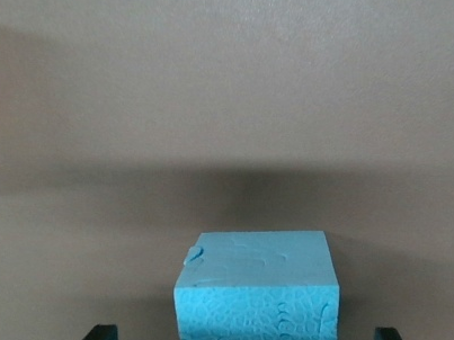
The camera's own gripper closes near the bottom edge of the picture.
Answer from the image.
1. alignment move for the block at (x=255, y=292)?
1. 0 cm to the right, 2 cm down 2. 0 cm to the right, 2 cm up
2.
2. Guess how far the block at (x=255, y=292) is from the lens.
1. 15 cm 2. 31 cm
1.
